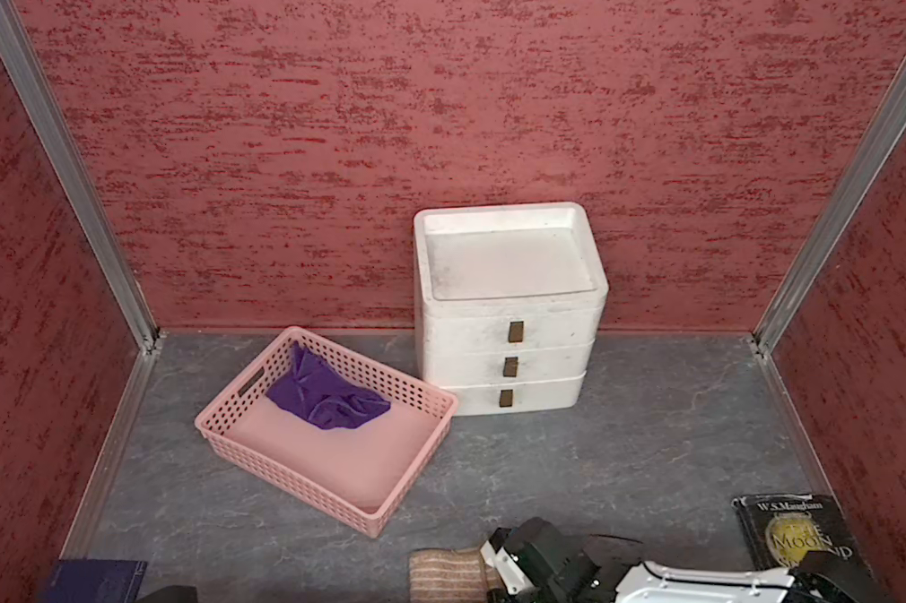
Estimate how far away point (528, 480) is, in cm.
104.4
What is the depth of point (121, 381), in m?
1.20
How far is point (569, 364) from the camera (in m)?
1.03
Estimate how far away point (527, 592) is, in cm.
78.6
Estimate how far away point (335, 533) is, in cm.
97.4
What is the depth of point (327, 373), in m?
1.14
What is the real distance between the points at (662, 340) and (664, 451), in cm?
26.0
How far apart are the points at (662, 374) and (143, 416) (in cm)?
92.5
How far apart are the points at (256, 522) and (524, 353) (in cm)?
48.4
